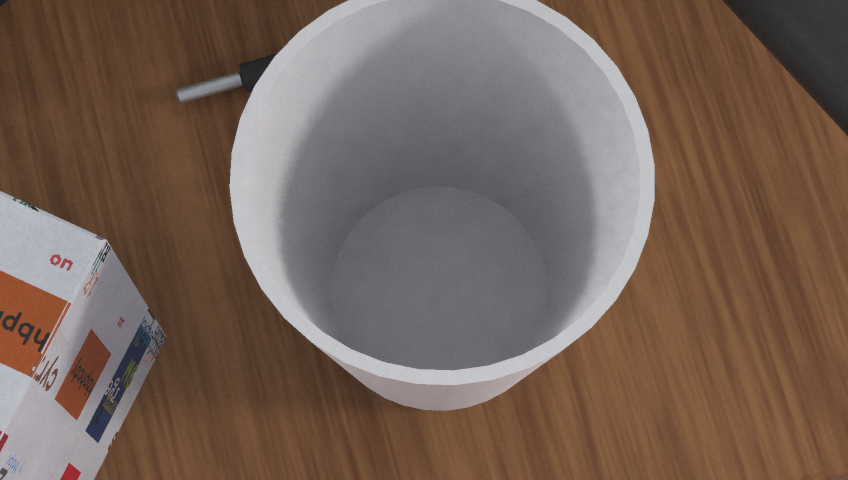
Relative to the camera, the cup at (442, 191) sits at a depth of 48 cm.
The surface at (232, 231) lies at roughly 48 cm from the camera.
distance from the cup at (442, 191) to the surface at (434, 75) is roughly 6 cm
